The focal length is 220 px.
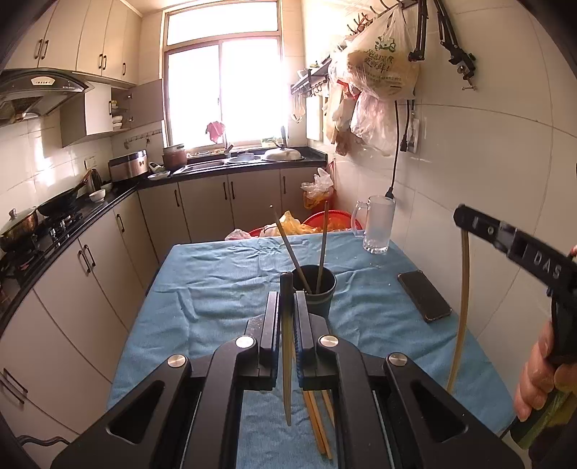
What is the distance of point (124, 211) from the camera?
119.7 centimetres

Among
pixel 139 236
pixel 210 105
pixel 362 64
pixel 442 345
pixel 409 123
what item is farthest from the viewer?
pixel 210 105

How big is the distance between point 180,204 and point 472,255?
1.71 meters

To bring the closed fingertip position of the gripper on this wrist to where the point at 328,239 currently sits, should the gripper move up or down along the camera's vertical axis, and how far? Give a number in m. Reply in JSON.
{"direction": "up", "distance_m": 0.038}

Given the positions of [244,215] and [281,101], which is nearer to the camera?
[244,215]

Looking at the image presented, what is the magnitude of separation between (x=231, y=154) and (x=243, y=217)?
2.033ft

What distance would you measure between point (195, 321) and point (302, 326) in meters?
0.39

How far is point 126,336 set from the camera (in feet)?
3.36

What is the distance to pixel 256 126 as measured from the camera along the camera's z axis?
6.315 feet

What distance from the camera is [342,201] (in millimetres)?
1350

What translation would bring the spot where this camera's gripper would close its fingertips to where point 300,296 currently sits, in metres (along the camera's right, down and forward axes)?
(0.007, -0.004, -0.012)

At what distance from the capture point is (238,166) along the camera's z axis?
57.84 inches

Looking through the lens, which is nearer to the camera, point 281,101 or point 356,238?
point 356,238

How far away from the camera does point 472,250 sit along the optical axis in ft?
1.44

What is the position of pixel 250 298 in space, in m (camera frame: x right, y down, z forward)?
(-0.081, 0.127, 0.475)

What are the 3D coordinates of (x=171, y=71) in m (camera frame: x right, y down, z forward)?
(-1.134, -1.659, 1.475)

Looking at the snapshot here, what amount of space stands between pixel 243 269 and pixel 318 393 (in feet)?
1.20

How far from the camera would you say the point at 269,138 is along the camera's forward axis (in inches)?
75.88

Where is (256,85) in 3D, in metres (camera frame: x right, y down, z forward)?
(-0.287, -1.467, 1.721)

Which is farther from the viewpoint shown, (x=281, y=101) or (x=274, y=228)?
(x=281, y=101)

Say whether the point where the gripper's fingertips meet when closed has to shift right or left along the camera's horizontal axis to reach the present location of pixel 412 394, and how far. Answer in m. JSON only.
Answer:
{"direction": "right", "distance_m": 0.040}

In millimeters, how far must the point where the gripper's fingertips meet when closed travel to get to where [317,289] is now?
275

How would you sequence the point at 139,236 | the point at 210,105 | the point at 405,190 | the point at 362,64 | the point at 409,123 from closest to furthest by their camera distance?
1. the point at 362,64
2. the point at 409,123
3. the point at 405,190
4. the point at 139,236
5. the point at 210,105

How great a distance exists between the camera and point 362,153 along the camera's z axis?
3.259 ft

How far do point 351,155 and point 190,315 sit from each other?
1098 millimetres

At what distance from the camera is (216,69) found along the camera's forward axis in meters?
1.57

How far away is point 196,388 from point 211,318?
38.8 cm
